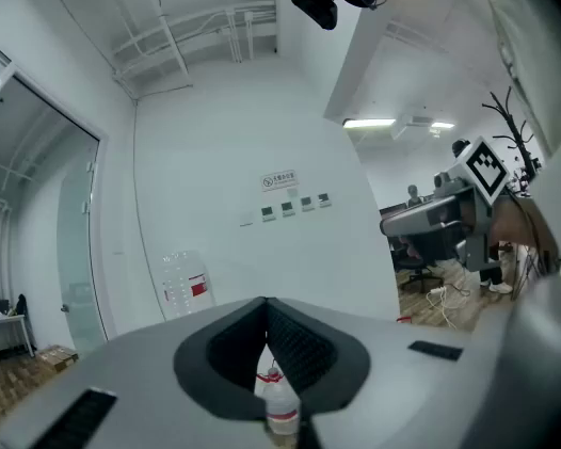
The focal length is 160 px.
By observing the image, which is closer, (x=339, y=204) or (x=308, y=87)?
(x=339, y=204)

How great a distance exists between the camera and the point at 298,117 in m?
1.197

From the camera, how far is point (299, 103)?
122.5 cm

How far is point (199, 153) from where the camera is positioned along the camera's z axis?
1074 mm

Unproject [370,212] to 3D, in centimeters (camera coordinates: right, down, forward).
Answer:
(66.9, -8.3, 113.5)

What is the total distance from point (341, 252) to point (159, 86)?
2463mm

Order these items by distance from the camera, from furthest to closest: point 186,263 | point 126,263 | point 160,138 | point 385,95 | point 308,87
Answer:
point 385,95, point 308,87, point 160,138, point 126,263, point 186,263

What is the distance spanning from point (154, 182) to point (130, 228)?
40.7 centimetres

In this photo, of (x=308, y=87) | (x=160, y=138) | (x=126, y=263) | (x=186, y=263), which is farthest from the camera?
(x=308, y=87)

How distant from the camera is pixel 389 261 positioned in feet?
3.602

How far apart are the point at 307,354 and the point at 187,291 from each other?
87.0cm

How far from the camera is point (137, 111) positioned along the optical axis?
3.552 ft

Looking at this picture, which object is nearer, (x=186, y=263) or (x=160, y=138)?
(x=186, y=263)

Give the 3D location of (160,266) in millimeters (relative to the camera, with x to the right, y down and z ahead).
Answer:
(-827, 301, 926)

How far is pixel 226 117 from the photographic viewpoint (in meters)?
1.141

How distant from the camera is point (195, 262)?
81.4 centimetres

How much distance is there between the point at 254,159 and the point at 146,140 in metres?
1.039

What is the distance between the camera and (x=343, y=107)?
3.744 feet

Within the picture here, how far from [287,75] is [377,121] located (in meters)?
2.322

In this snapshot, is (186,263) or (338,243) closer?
(186,263)

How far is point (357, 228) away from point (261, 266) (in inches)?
28.01

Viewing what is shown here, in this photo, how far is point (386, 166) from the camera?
349.8 cm

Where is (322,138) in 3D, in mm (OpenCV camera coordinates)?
(348, -684, 1188)
